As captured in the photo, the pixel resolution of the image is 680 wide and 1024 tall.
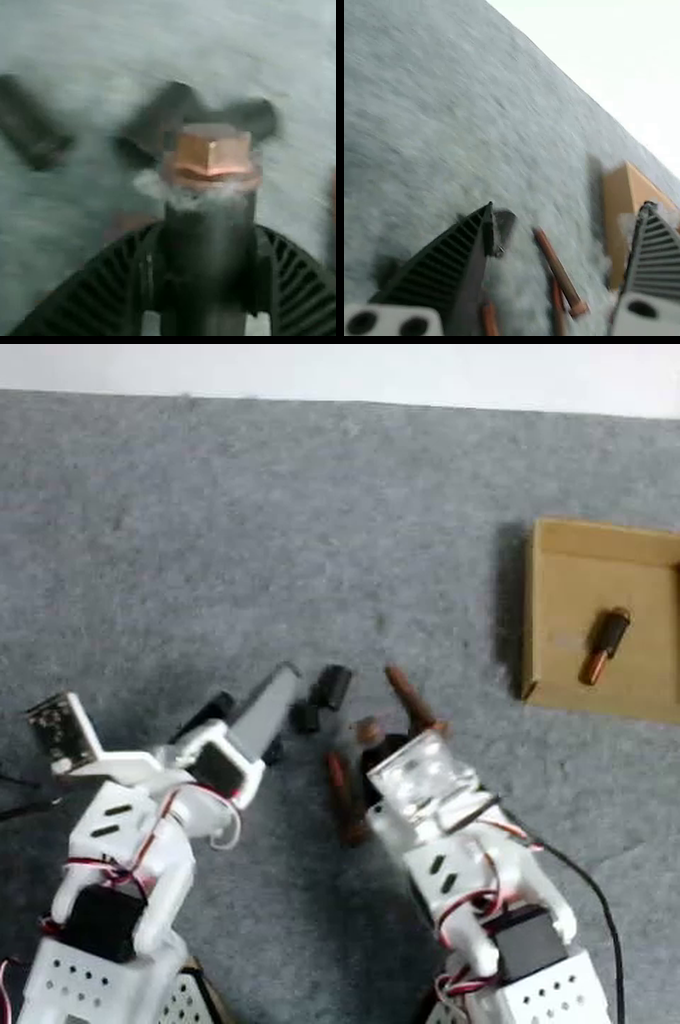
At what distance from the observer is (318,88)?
0.240 m

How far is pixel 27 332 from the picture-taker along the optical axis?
93 millimetres

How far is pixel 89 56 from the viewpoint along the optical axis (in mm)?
225

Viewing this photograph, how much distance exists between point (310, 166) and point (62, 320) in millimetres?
146

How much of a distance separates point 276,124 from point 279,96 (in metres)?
0.025

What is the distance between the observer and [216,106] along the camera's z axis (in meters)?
0.225

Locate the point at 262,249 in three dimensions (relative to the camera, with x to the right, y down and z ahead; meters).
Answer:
(0.020, 0.017, 0.117)

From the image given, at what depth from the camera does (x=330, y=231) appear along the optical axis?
0.206 meters

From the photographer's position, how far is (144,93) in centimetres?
22.1

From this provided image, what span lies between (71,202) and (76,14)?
0.278ft

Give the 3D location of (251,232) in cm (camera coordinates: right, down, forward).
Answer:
(1.8, 1.4, 12.1)

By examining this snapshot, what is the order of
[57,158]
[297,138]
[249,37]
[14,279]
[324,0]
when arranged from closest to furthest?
1. [14,279]
2. [57,158]
3. [297,138]
4. [249,37]
5. [324,0]

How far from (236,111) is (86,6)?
0.080 metres

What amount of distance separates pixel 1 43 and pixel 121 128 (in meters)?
0.056

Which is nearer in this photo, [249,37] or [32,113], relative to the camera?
[32,113]

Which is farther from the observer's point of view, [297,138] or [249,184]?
[297,138]

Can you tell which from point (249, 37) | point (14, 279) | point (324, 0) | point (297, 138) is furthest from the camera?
point (324, 0)

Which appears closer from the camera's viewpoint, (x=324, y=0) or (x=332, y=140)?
(x=332, y=140)

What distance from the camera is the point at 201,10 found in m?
0.250

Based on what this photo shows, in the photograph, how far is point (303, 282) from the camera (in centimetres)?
10.6

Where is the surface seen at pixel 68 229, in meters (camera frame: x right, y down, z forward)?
(-0.032, 0.020, 0.190)

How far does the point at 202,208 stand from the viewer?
11.4cm
